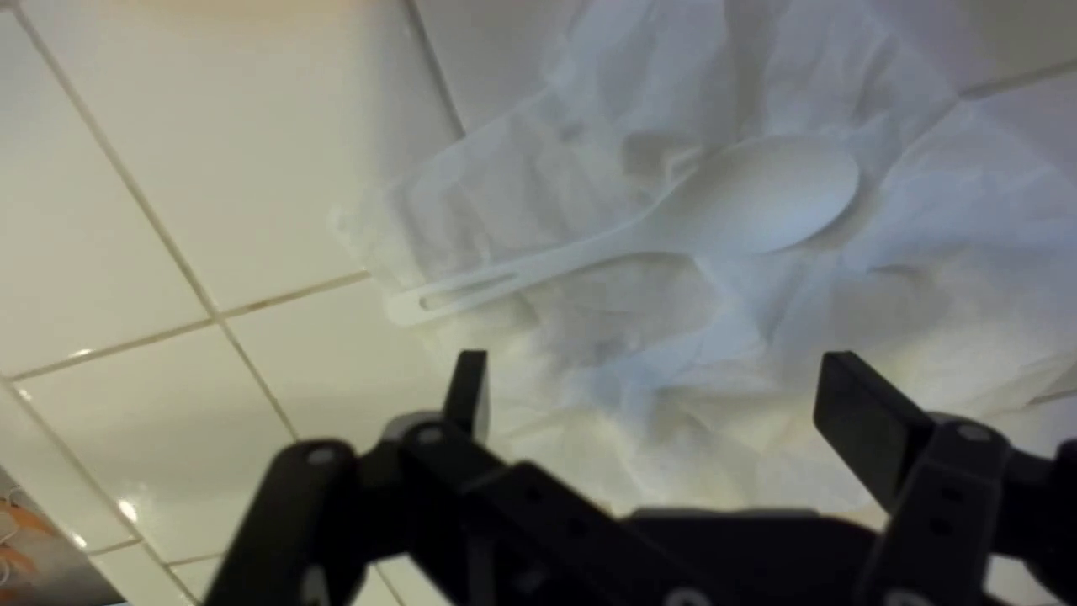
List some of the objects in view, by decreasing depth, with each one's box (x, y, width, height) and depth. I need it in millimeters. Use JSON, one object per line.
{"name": "white paper towel", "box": [336, 0, 741, 511], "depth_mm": 189}
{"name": "white plastic spoon", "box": [386, 136, 473, 190], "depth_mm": 182}

